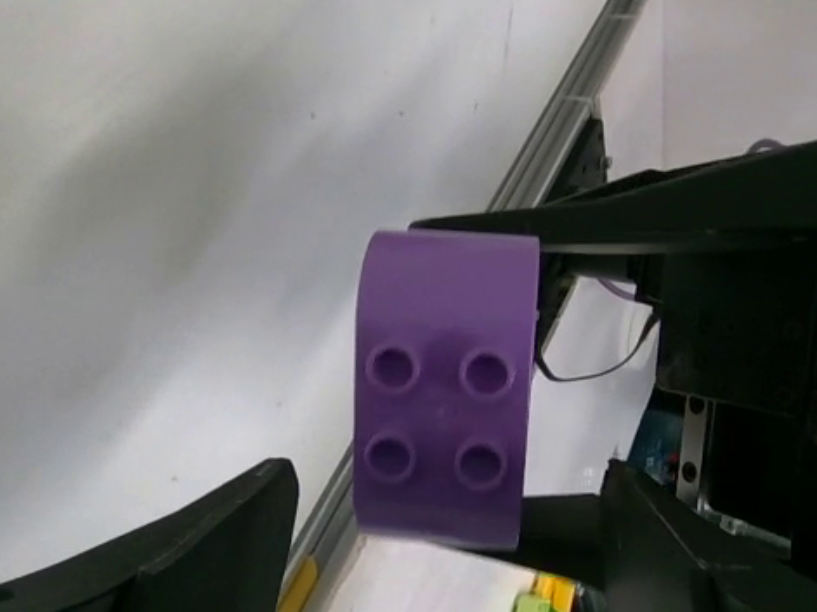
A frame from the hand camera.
[request] 1 centimetre wide hole, the purple brick at (448, 300) pass or not
[reply] nope
[request] What's the overall length of the purple brick at (448, 300)? [cm] Don't use digits.
[reply] six centimetres
